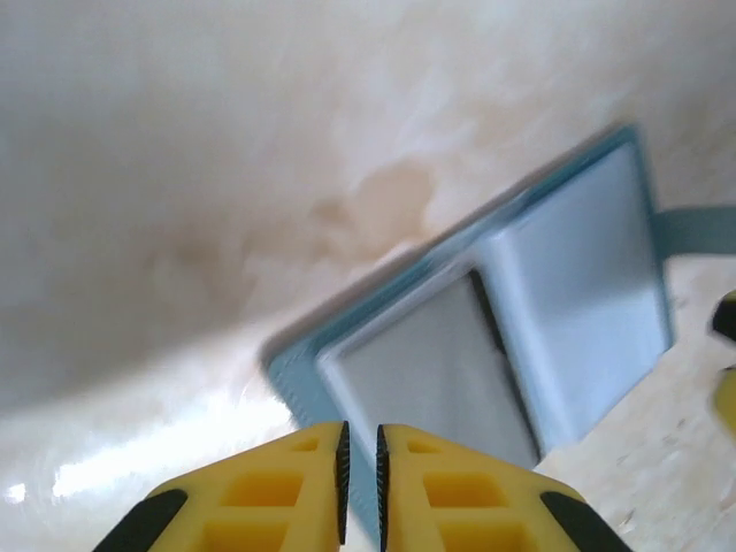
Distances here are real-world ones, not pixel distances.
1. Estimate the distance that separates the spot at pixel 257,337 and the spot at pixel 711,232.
174 millimetres
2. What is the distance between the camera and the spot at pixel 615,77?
Estimated at 162 millimetres.
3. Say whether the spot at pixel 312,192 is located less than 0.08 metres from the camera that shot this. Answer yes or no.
no
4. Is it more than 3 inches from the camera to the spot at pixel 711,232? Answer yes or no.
yes
